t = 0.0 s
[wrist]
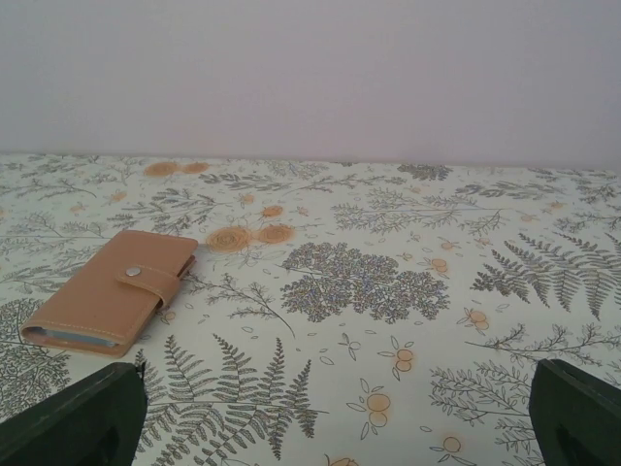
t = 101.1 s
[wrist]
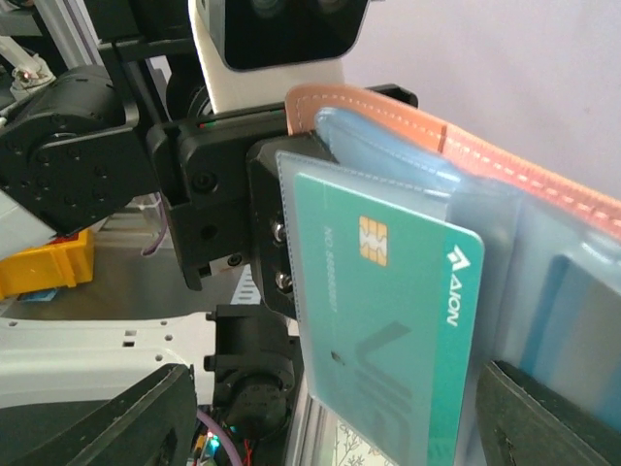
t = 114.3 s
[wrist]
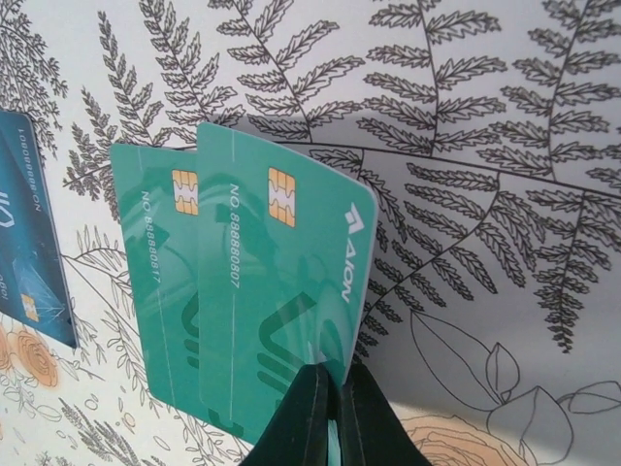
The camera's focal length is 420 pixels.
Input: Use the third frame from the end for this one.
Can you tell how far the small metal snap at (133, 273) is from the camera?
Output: About 29.8 cm.
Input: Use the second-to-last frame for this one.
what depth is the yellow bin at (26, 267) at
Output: About 59.1 cm.
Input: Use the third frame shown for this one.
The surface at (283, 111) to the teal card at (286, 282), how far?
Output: About 3.8 cm.
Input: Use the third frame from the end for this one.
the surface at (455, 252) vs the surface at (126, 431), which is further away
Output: The surface at (455, 252).
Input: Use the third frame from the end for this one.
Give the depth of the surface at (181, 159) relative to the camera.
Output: About 51.4 cm.
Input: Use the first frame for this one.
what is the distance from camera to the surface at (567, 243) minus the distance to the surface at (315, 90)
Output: About -11.4 cm.
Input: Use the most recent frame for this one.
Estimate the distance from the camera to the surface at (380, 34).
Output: About 7.2 cm.
